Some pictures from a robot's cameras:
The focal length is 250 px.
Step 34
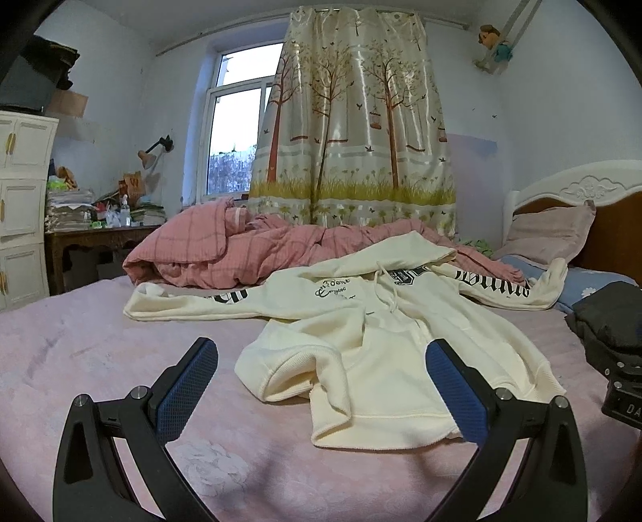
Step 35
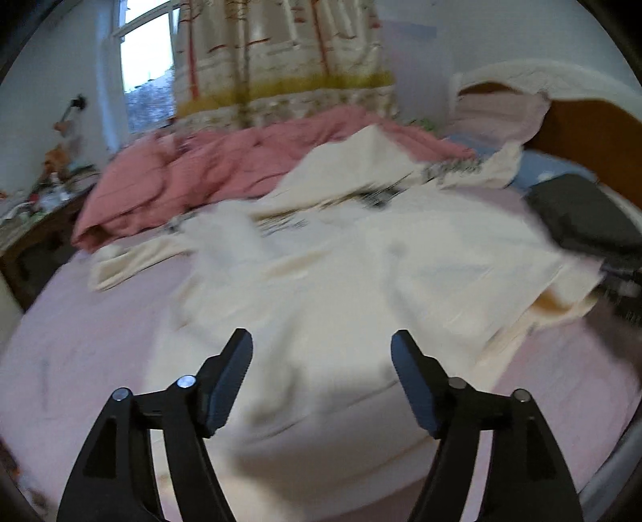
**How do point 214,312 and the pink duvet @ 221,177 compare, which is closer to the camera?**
Point 214,312 is nearer.

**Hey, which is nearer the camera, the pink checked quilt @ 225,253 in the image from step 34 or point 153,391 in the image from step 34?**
It looks like point 153,391 in the image from step 34 is nearer.

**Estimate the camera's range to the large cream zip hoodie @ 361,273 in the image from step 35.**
That's 307 millimetres.

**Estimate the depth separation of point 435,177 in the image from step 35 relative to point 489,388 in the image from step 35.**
Roughly 400 millimetres.

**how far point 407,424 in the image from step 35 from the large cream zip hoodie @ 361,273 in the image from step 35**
Approximately 194 millimetres.

